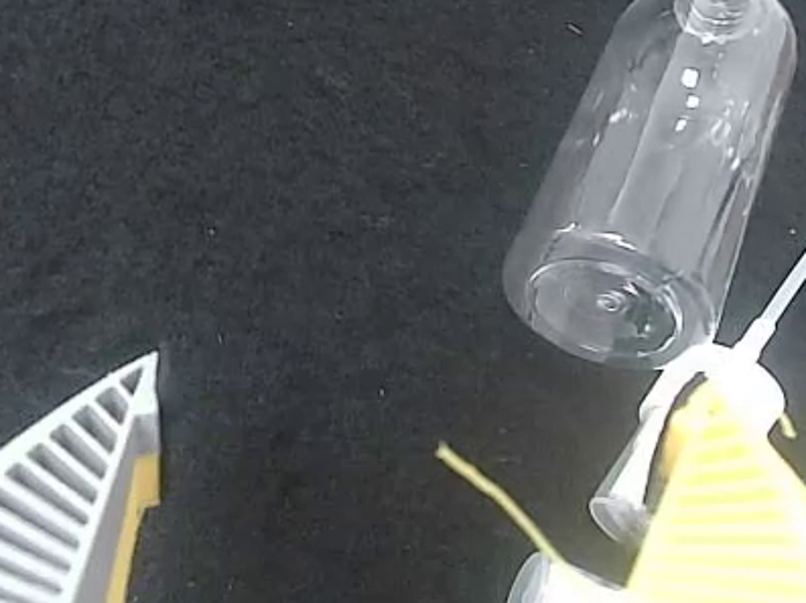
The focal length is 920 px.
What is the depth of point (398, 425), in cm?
18.5
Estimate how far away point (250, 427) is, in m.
0.180
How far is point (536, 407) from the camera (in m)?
0.192
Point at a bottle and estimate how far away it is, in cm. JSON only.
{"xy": [618, 264], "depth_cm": 17.1}
